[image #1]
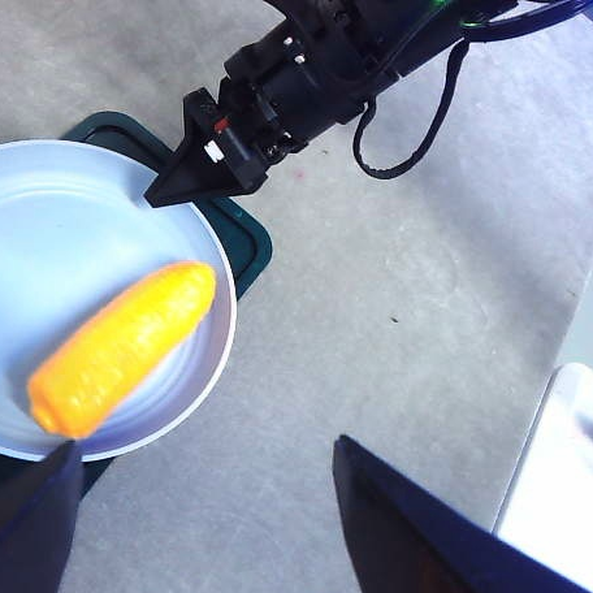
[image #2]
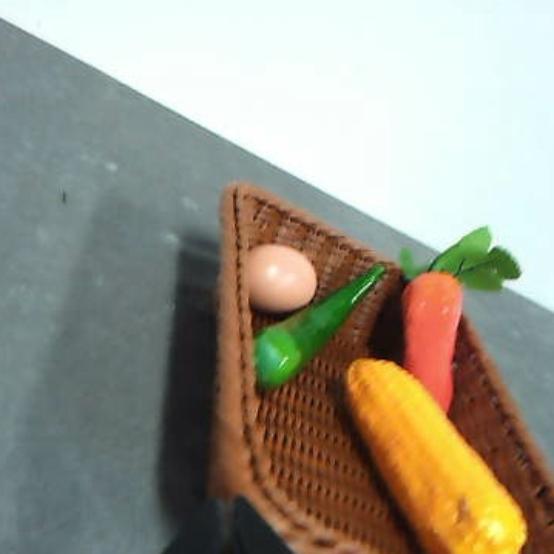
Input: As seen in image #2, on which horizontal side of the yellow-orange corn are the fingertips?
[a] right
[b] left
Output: b
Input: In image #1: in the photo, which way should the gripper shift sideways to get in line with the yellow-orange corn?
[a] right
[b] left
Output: b
